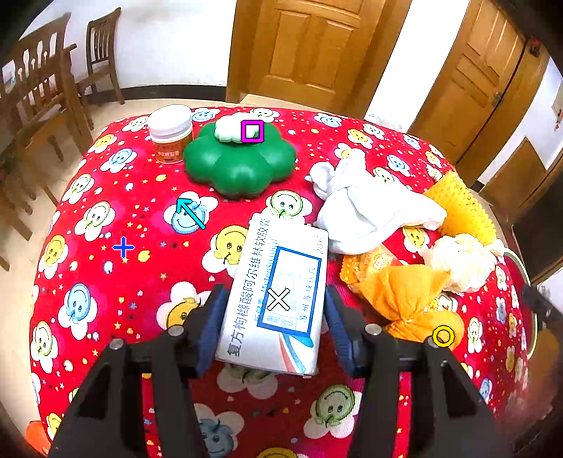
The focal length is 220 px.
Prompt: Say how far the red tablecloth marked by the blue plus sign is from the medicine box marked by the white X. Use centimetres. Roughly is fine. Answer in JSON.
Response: {"value_cm": 11}

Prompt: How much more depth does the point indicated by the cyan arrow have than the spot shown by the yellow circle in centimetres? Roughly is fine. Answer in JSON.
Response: {"value_cm": 7}

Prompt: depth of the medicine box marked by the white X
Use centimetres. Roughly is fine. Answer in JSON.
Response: {"value_cm": 10}

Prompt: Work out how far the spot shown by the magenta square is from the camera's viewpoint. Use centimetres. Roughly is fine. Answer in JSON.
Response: {"value_cm": 16}

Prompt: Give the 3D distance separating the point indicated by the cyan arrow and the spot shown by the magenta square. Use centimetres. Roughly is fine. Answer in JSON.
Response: {"value_cm": 8}

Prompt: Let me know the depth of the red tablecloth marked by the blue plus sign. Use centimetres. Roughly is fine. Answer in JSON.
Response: {"value_cm": 12}

